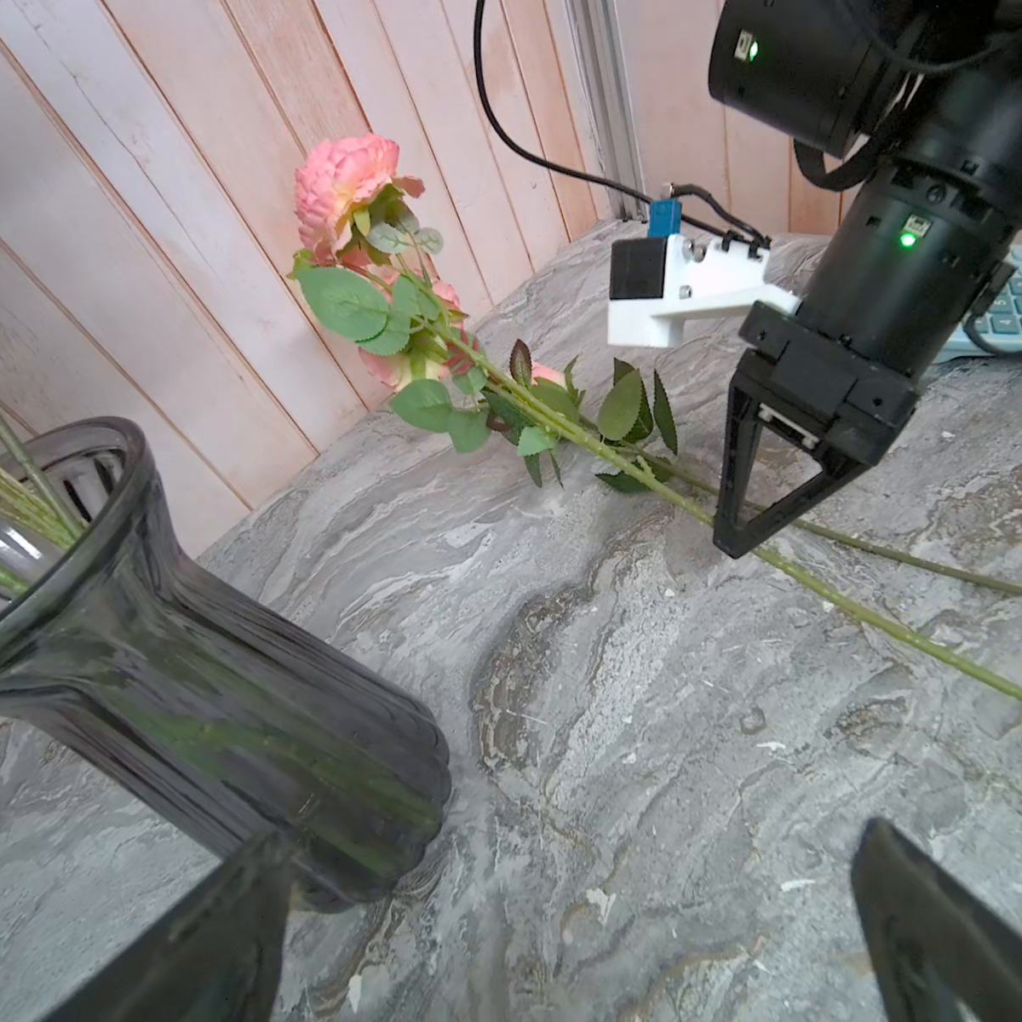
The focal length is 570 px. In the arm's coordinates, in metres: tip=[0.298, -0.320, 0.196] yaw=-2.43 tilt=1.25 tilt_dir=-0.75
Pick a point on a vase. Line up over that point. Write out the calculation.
Vase: pixel (241, 726)
Where the gripper would land: (706, 994)
Error right in the image ≈ -0.134 m
Error up in the image ≈ 0.060 m
Image right, in the arm's axes = (cos(yaw), sin(yaw)) = (cos(-2.43), sin(-2.43)) = (-0.757, -0.653)
Image up, in the arm's axes = (-sin(yaw), cos(yaw)) = (0.653, -0.757)
Move = error right × image right + error up × image up = -0.134 × (-0.757, -0.653) + 0.060 × (0.653, -0.757) = (0.141, 0.042) m
Target = tip + move = (0.298, -0.320) + (0.141, 0.042) = (0.439, -0.278) m
Length of the move = √(0.141² + 0.042²) = 0.147 m
Lined up to begin with (within 0.02 m)? 0.147 ≥ 0.02, so no
